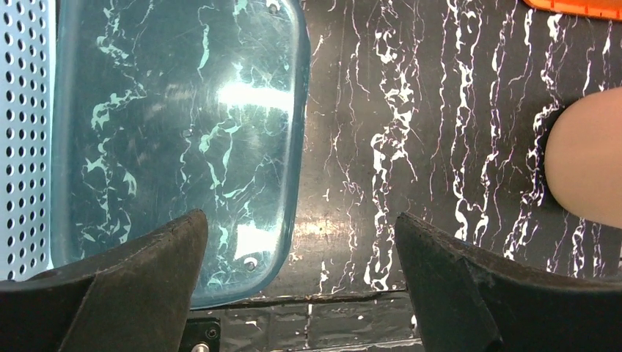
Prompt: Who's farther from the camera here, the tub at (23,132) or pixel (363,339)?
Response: Pixel (363,339)

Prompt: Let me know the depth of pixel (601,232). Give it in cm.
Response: 56.6 cm

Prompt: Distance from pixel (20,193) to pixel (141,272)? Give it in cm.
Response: 27.0 cm

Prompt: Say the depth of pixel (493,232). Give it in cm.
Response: 49.3 cm

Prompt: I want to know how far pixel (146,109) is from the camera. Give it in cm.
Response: 33.6 cm

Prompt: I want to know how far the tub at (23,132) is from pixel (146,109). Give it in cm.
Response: 10.5 cm

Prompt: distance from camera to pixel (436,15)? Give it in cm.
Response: 42.9 cm

